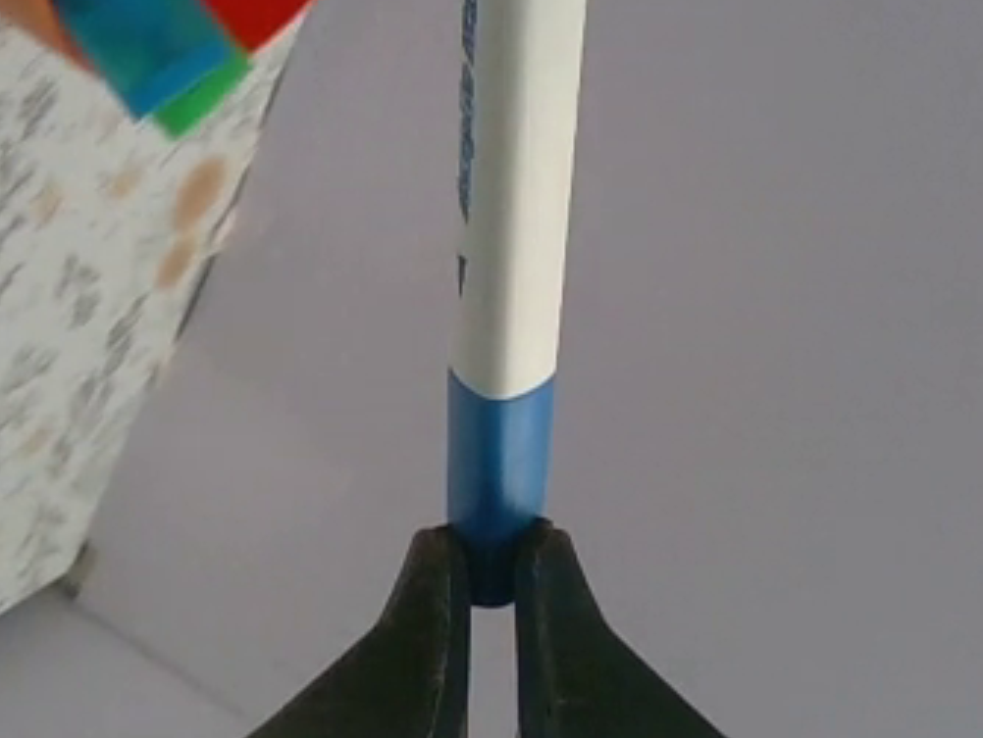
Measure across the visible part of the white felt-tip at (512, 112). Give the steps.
True size ~ 1.1 cm
Edge pixels: (463, 111), (575, 115)
Size in the image = sqrt((575 - 463)**2 + (115 - 111)**2) = 112 px
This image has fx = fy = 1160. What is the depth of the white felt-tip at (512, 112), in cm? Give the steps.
Distance from the camera = focal length * true size / size in the image = 1160 * 1.1 / 112 = 11.4 cm
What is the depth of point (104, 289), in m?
0.508
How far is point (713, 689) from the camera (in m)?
0.609
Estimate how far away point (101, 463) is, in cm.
61.6
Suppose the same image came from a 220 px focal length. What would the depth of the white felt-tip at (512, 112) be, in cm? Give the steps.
Distance from the camera = focal length * true size / size in the image = 220 * 1.1 / 112 = 2.2 cm
